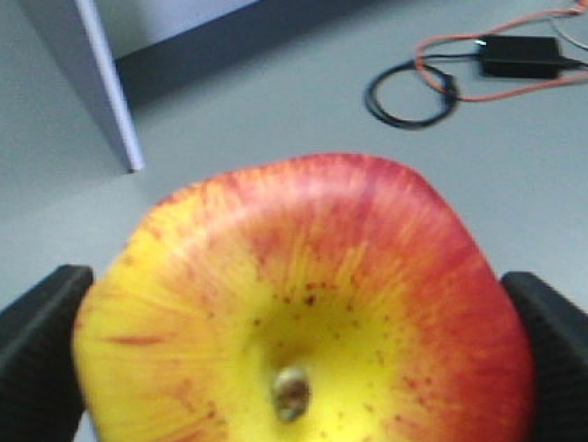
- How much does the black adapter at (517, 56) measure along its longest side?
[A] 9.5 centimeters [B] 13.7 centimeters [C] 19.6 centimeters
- [C] 19.6 centimeters
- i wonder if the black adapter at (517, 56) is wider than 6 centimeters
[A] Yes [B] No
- [A] Yes
